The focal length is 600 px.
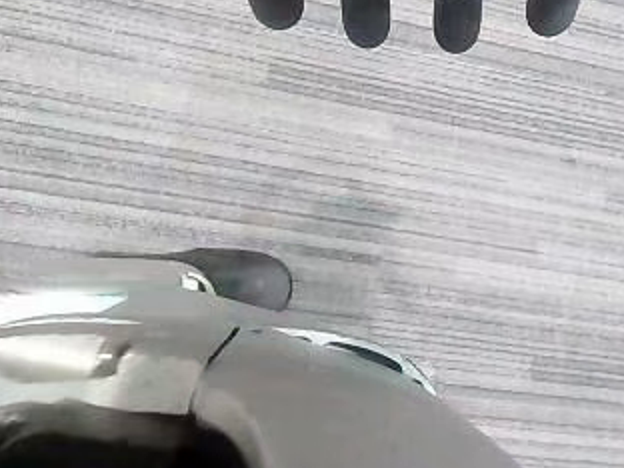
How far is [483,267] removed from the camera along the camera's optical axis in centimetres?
58.2

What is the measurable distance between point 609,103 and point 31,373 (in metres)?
0.575

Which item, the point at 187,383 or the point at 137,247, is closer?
the point at 187,383

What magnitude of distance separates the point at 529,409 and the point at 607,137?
290 mm

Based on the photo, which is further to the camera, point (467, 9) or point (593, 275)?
point (593, 275)

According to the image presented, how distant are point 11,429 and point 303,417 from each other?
0.060 m

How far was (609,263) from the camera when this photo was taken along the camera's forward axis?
1.937 ft

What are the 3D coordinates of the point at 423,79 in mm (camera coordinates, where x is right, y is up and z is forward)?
(106, 149, 563)

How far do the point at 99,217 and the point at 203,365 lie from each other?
423 millimetres

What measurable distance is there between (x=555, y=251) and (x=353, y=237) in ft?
0.683

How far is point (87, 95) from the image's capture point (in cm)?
55.5

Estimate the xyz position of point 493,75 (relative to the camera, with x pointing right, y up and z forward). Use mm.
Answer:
(177, 157, 567)

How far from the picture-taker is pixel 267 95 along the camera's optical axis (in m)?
0.556

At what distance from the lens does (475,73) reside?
22.27 inches

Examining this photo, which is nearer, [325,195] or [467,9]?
[467,9]

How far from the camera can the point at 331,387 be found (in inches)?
6.04

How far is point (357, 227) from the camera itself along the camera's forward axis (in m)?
0.566

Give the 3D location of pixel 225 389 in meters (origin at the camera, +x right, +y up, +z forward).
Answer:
(-0.019, -0.036, 0.153)

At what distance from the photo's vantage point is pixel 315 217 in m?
0.563

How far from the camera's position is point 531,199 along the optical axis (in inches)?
22.77

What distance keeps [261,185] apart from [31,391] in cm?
40.2
